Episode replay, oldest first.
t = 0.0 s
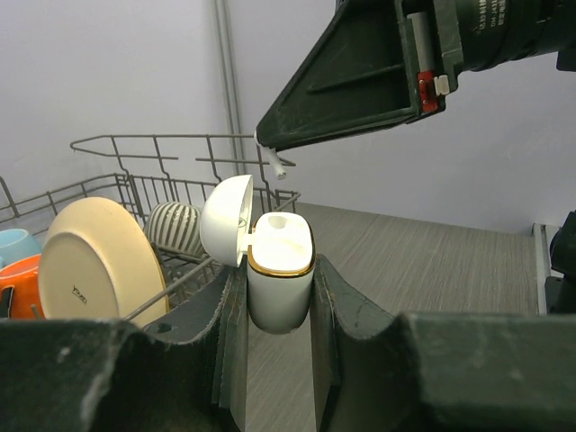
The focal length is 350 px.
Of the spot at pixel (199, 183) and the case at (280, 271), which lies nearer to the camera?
the case at (280, 271)
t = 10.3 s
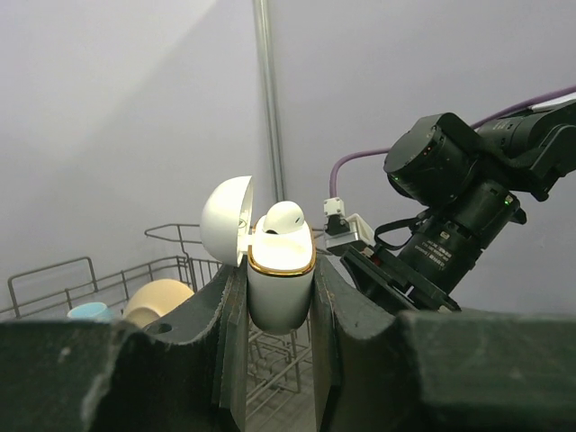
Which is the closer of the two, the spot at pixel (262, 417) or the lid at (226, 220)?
the lid at (226, 220)
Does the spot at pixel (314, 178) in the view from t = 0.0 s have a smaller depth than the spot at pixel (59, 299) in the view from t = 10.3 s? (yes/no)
no
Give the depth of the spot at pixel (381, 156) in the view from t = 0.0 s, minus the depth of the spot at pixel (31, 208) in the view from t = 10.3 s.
17.8 cm
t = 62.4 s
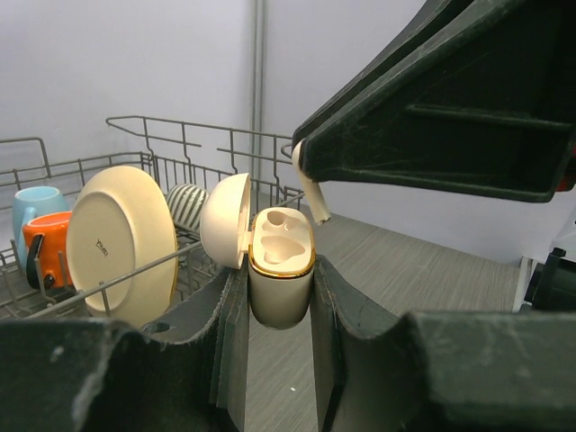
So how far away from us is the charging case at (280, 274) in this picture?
approx. 11.3 cm
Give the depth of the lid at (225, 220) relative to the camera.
approx. 11.1 cm
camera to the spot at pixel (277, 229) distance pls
approx. 12.9 cm
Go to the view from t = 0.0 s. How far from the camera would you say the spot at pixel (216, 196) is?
approx. 11.3 cm
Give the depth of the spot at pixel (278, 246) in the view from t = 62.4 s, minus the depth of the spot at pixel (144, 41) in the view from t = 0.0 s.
-59.5 cm
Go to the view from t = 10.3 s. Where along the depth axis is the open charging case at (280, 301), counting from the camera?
approx. 11.3 cm
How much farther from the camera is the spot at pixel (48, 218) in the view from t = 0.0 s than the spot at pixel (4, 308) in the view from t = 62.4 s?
16.1 cm
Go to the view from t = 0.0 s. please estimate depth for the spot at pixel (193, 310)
approx. 8.4 cm
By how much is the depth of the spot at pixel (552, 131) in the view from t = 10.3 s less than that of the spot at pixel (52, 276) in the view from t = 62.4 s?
17.7 cm
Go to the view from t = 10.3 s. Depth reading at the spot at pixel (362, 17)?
approx. 82.1 cm
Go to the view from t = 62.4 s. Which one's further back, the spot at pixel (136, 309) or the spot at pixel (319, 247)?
the spot at pixel (319, 247)
